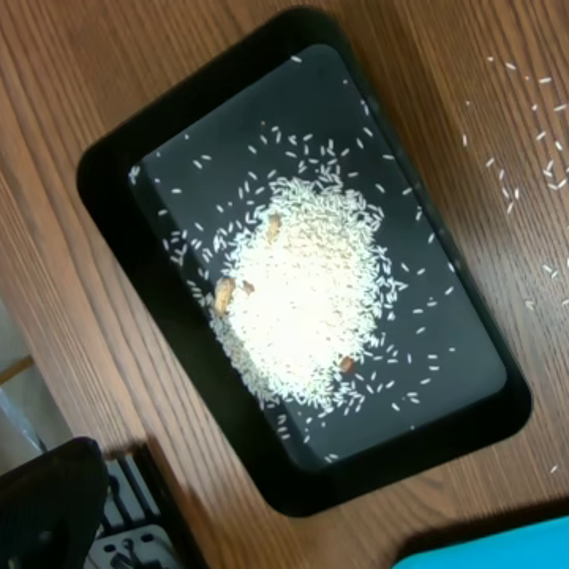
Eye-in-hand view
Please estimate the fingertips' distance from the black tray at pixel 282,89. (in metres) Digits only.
0.274
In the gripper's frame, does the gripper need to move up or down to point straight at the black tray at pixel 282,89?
up
